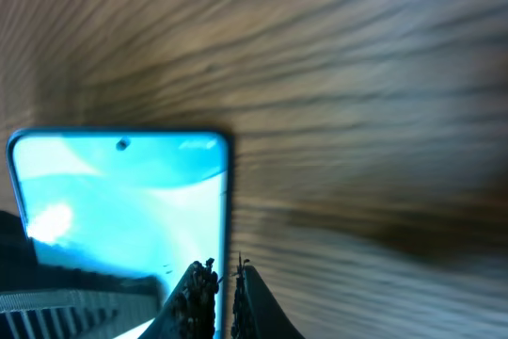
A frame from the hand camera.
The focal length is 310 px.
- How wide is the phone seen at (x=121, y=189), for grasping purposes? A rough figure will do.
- Around 8 cm, I'd say.
